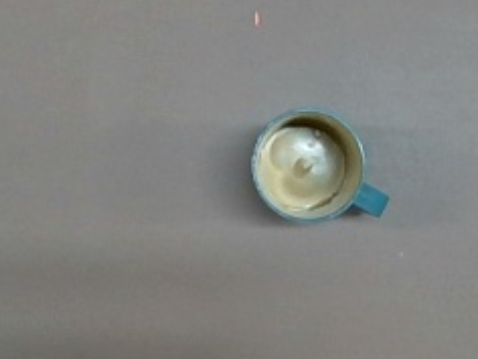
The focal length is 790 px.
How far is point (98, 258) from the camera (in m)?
0.658
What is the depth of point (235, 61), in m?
0.661
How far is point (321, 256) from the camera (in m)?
0.659
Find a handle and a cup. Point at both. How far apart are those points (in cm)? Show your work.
Handle: at (369, 197), depth ≈ 63.6 cm
Cup: at (306, 161), depth ≈ 65.8 cm
Difference in the image plane ≈ 5.8 cm
Depth difference = 65.8 - 63.6 = 2.2 cm
Straight-line distance = √(difference in the image plane² + depth difference²) = √(5.8² + 2.2²) = 6.2 cm
